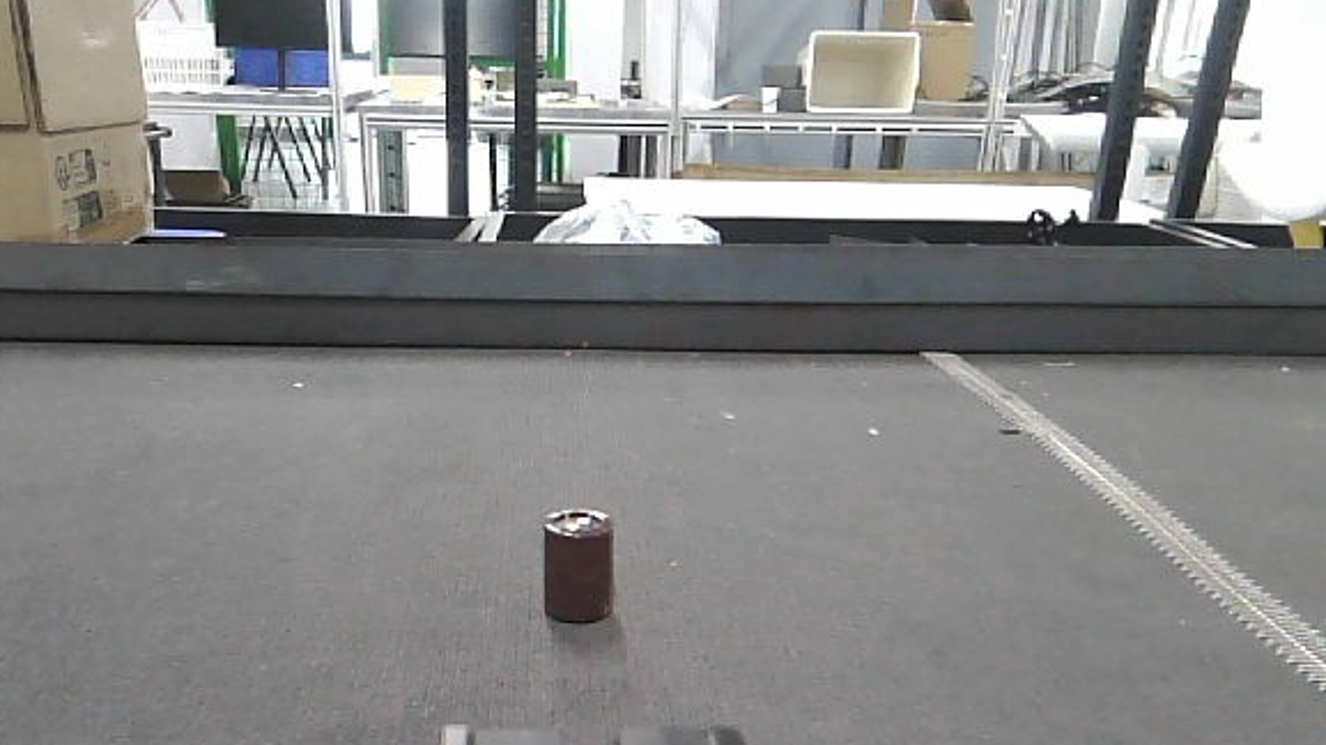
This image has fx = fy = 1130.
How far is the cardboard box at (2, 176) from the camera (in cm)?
83.5
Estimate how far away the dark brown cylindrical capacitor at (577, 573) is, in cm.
49.4
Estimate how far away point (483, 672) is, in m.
0.448
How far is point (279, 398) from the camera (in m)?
0.765
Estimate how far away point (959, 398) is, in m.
0.808
